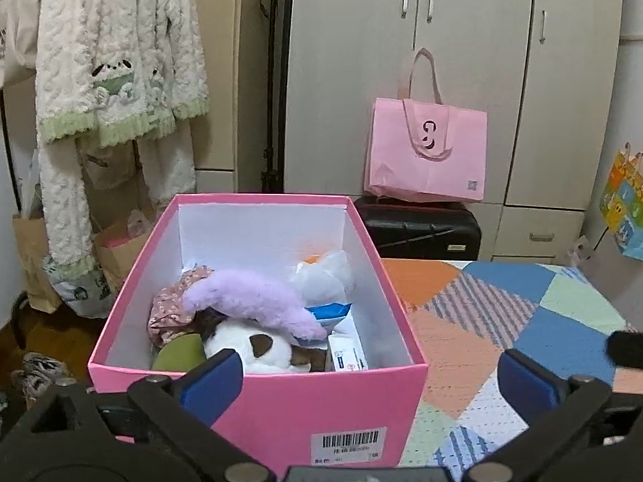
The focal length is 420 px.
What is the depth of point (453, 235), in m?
1.058
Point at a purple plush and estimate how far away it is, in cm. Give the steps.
Pixel: (255, 302)
Edges: (192, 285), (313, 314)
Apparent span = √((313 − 192)² + (314 − 285)²) = 124 px
Real span ≈ 8.9 cm
Distance = focal length × real span ÷ apparent span = 420 × 8.9 ÷ 124 = 30.1 cm
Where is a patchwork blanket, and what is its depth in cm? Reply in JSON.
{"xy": [501, 314], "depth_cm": 47.8}
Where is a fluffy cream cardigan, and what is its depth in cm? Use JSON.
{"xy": [116, 52], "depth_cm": 71.2}
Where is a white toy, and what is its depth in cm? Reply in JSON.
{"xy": [325, 275], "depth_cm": 40.5}
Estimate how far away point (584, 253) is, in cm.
131.3
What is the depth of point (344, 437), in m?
0.249
